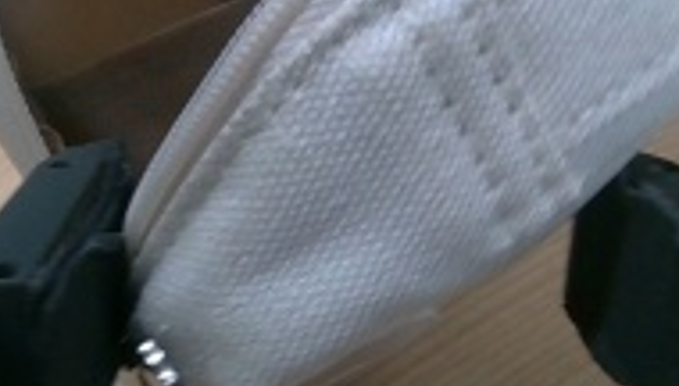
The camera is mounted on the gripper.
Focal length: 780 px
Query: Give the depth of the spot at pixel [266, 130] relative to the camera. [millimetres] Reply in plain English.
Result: The z-distance from the camera to the spot at pixel [266, 130] is 70 millimetres.
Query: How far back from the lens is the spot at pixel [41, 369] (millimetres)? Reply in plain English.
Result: Measured from the camera, the spot at pixel [41, 369] is 69 millimetres away.
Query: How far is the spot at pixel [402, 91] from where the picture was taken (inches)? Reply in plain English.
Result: The spot at pixel [402, 91] sits 2.7 inches from the camera.
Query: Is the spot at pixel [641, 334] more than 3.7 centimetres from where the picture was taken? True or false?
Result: true
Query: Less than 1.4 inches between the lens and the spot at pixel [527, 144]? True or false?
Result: false
